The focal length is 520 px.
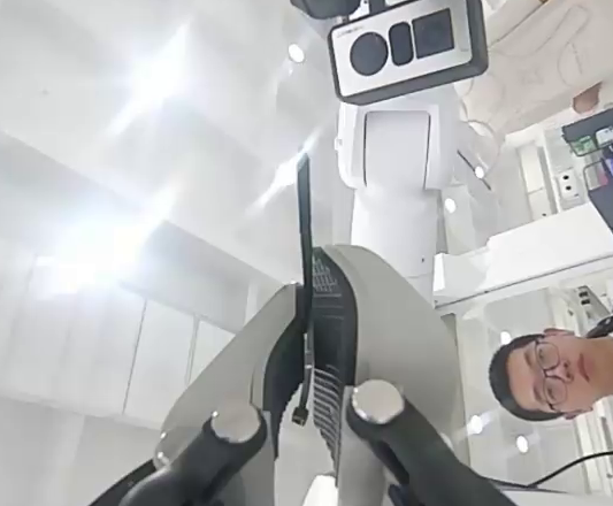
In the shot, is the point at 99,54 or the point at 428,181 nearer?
the point at 428,181

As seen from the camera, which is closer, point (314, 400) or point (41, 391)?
point (314, 400)

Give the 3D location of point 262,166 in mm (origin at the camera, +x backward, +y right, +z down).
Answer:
(-6498, -547, -1055)

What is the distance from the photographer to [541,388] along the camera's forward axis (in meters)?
1.000

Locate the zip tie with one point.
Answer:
[305,251]

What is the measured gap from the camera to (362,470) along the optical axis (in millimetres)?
82

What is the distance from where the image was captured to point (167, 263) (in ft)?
18.496

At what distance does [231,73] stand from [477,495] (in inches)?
264.64

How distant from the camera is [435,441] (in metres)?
0.077

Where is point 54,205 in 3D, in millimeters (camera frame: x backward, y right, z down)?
(-5062, -2485, -450)

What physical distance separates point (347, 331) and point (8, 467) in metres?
5.011

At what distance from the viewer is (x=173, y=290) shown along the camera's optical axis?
5639 mm

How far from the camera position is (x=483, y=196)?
718.6 centimetres

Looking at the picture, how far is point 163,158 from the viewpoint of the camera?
5.729 meters

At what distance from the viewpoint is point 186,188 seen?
19.354 feet

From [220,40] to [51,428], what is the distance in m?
4.660

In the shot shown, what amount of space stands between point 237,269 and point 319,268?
6085 mm
